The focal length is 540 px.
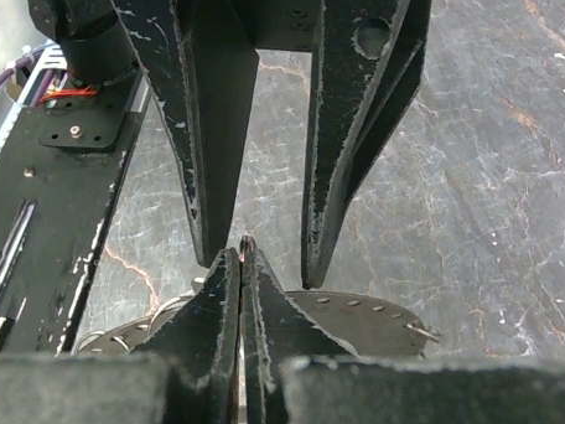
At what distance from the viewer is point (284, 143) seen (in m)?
0.459

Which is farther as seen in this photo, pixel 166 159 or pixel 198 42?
pixel 166 159

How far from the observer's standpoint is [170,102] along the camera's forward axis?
140mm

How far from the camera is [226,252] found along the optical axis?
0.463 feet

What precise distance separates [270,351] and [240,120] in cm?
10.6

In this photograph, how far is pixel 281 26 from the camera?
0.167m

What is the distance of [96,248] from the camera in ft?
1.320

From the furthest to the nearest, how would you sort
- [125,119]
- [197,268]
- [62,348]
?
[125,119]
[197,268]
[62,348]

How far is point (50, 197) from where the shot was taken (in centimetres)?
42.8

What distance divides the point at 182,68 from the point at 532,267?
331 millimetres

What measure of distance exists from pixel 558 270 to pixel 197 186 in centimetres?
32.1

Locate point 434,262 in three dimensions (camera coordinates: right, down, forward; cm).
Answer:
(10.7, 3.6, 39.1)

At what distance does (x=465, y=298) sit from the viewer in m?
0.375

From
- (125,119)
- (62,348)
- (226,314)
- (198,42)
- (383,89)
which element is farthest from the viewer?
(125,119)

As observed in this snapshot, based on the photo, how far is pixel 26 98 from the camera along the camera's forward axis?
50.2 cm

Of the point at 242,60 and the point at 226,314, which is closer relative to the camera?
the point at 226,314

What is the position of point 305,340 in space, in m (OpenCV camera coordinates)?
(0.003, 0.020, 0.085)

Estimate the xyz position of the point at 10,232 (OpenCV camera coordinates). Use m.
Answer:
(-0.214, 0.016, 0.408)

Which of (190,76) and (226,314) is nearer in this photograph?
(226,314)

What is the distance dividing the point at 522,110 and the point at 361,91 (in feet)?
1.311

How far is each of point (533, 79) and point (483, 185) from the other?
138mm

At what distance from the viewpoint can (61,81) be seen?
1.691 feet

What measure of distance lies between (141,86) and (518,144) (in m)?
0.339
